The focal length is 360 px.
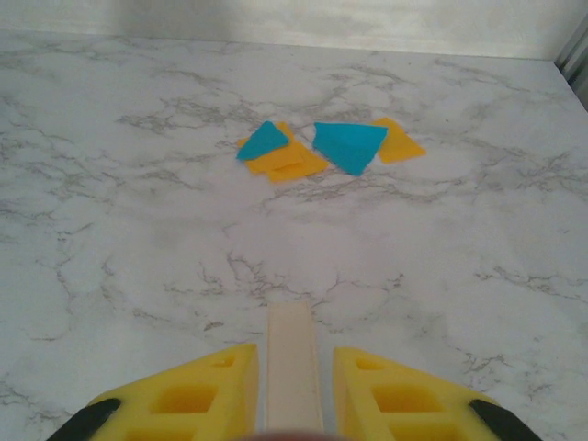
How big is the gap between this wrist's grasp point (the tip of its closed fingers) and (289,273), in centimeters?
20.7

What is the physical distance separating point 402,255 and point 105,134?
1.067 ft

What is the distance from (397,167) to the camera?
372 millimetres

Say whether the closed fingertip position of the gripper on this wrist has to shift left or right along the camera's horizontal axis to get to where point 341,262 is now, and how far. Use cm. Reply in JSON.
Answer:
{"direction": "right", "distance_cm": 4.0}

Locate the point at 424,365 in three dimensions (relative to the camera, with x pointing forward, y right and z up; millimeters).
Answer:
(262, 95, -103)

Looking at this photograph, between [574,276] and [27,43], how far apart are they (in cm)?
67.1

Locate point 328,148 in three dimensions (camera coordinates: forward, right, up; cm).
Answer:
(38.1, 3.7, 7.9)

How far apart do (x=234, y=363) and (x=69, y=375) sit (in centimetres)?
23.3

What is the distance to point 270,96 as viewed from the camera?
1.406 ft

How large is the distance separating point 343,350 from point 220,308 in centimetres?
20.9

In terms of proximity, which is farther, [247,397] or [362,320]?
[362,320]

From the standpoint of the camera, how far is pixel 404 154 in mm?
383

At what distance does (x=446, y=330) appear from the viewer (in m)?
0.278

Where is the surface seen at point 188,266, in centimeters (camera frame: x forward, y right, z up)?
(29.8, -8.7, -3.6)

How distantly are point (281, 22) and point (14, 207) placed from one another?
37.2 cm

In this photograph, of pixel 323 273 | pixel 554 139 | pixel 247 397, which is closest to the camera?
pixel 247 397

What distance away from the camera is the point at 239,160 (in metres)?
0.367

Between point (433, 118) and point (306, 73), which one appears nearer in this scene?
point (433, 118)

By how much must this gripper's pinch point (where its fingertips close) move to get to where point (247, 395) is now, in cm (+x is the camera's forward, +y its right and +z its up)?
(-1.6, -1.1, -0.1)

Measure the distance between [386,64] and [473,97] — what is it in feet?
0.389

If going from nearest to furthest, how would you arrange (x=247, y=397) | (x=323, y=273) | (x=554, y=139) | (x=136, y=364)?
1. (x=247, y=397)
2. (x=136, y=364)
3. (x=323, y=273)
4. (x=554, y=139)

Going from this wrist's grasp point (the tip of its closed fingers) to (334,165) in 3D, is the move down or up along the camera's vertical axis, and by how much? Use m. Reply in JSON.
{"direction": "up", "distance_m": 0.095}

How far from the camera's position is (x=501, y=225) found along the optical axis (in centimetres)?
33.7

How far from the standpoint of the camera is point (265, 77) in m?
0.449

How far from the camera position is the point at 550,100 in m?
0.451

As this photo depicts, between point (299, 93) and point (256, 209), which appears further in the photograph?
point (299, 93)

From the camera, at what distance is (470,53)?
499mm
